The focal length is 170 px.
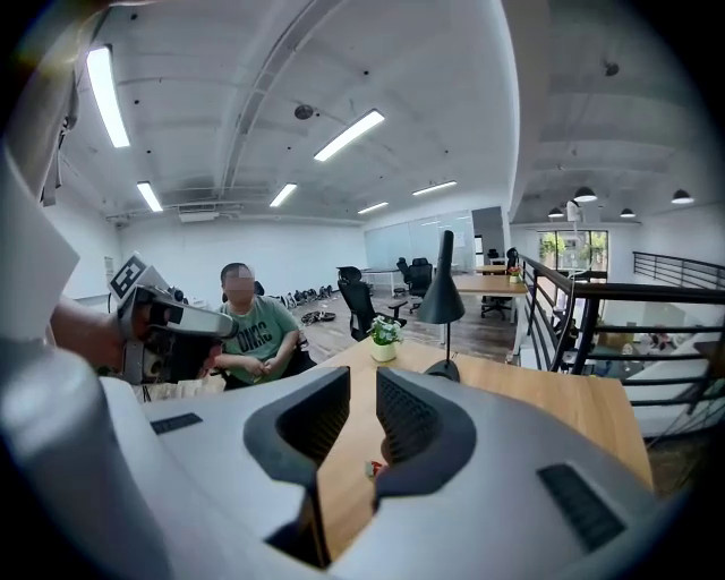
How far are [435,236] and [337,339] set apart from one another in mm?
4305

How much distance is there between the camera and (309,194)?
505.6cm

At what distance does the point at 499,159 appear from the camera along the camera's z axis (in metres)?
2.904

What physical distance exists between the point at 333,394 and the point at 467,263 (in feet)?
17.915

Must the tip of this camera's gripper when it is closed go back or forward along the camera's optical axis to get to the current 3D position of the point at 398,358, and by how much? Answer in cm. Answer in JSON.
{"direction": "forward", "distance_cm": 61.8}

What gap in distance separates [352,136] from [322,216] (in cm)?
392.7

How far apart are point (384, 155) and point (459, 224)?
2.862 meters

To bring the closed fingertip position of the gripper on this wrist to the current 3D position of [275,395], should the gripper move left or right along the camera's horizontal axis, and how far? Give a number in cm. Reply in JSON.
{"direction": "left", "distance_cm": 3.2}

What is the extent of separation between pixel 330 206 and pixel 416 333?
5.121 meters

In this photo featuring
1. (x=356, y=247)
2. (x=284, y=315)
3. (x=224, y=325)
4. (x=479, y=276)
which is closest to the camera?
(x=224, y=325)

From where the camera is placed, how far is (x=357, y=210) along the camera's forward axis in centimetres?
625.2

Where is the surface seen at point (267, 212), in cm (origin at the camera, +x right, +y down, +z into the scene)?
(-272.0, -208.3, 422.9)

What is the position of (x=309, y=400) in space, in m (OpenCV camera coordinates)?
(-0.025, 0.053, 0.069)

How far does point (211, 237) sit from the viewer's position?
3.472 metres

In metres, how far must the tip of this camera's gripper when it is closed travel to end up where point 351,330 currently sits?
1.801

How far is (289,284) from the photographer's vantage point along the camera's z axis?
16.366 feet

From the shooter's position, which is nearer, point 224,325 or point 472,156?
point 224,325

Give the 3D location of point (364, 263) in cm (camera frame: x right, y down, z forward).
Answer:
(0.5, -88.6, 661.5)

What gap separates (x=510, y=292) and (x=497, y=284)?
31.0cm

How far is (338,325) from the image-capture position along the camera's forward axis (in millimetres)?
3216

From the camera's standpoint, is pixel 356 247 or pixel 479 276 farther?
pixel 356 247

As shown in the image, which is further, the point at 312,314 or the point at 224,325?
the point at 312,314

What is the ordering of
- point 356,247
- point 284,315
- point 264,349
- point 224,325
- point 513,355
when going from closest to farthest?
point 224,325, point 264,349, point 284,315, point 513,355, point 356,247

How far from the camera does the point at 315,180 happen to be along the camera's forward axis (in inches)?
166.64

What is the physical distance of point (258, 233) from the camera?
4.398 metres

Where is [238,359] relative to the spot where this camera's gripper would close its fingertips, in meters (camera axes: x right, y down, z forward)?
(-0.708, 0.368, 0.690)

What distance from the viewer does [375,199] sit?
19.091ft
